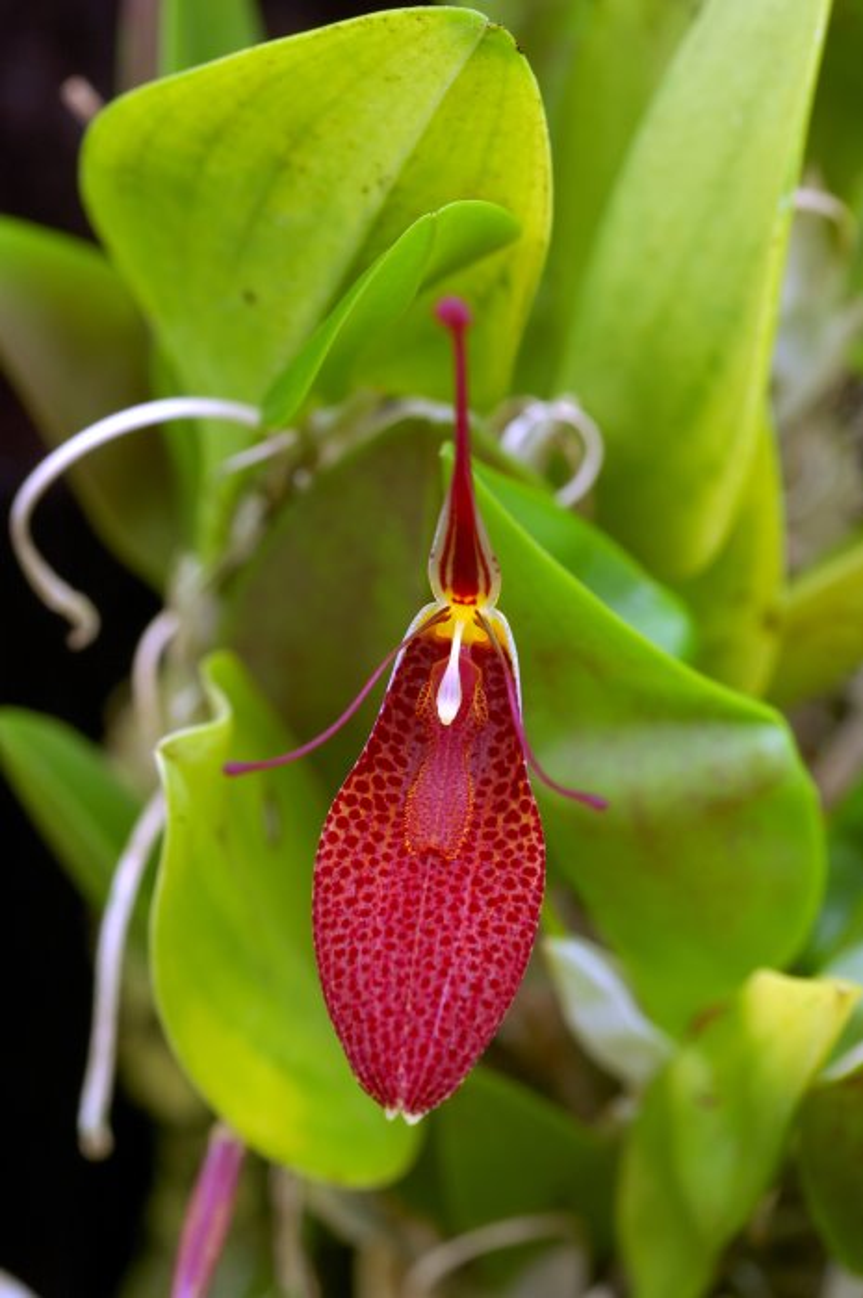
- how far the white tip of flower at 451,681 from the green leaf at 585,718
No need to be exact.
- Looks like 12 mm.
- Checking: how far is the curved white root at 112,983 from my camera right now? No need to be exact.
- The curved white root at 112,983 sits about 107 mm away.
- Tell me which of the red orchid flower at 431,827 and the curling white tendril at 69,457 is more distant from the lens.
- the curling white tendril
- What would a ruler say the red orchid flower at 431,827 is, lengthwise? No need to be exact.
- 28 mm.
